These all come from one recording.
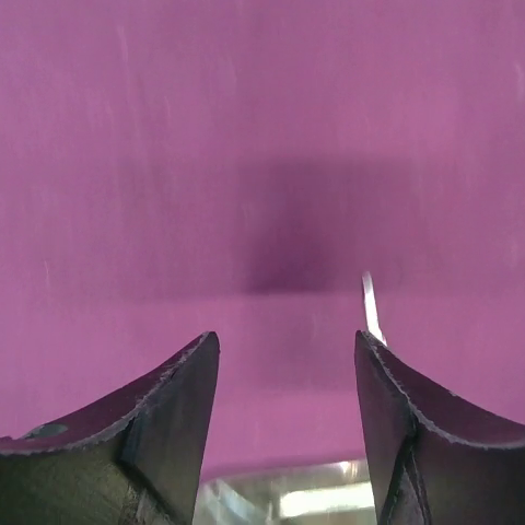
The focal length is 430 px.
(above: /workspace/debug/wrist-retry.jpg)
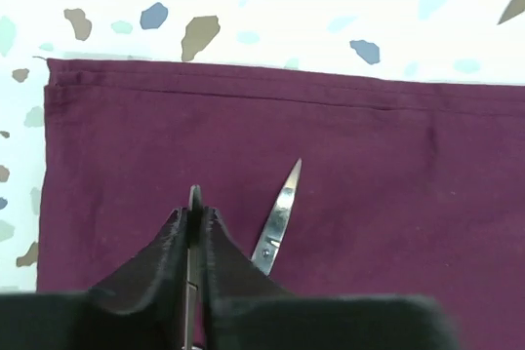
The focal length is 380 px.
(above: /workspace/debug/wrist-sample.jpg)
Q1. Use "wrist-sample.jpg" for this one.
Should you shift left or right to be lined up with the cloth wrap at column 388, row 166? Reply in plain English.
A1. Horizontally, the cloth wrap at column 388, row 166 is offset from the gripper to the right.

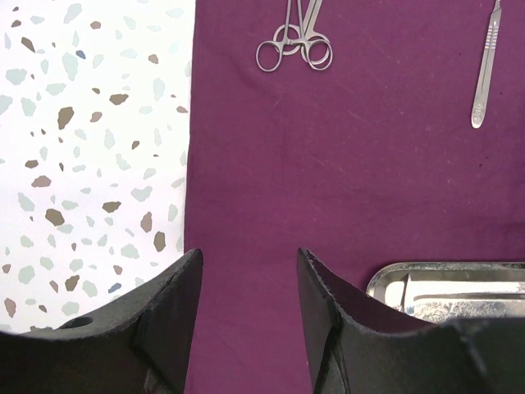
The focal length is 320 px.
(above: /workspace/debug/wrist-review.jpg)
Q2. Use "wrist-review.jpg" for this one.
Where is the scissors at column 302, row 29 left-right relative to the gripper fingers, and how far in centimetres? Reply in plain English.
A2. Relative to the jaws, the side-to-side position of the scissors at column 302, row 29 is 4 centimetres right.

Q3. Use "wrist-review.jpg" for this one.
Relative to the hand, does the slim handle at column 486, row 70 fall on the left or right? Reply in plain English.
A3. For alignment with the slim handle at column 486, row 70, the direction of travel is right.

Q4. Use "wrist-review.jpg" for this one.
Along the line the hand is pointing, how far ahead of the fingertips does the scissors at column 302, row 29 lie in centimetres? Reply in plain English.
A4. The scissors at column 302, row 29 lies ahead of the gripper tips, along the gripper axis, by 24 centimetres.

